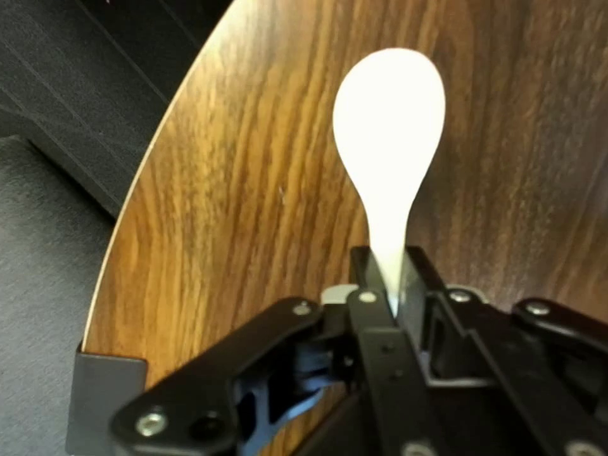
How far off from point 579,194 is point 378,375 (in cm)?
15.4

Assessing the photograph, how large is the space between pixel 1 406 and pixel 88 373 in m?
0.888

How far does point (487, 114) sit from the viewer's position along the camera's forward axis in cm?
17.9

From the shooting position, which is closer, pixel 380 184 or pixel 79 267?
pixel 380 184

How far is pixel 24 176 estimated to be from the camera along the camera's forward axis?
0.887 m

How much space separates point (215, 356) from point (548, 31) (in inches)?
6.49

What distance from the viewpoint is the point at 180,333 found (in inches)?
7.34

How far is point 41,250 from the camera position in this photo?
840mm

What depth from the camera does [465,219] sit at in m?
0.191

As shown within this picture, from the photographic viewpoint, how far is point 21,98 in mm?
1046

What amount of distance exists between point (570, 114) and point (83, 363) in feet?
0.711

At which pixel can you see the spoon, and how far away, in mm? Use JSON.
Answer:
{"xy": [389, 120], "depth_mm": 150}

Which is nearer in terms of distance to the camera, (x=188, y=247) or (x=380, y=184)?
(x=380, y=184)

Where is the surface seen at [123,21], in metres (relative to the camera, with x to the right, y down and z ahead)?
(-0.399, -0.455, 1.025)

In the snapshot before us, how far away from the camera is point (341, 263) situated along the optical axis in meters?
0.188

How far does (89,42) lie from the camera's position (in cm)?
102.8

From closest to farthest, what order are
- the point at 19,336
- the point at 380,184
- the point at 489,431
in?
the point at 489,431, the point at 380,184, the point at 19,336

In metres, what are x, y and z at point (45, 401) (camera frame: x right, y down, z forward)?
(-0.495, 0.333, 0.885)
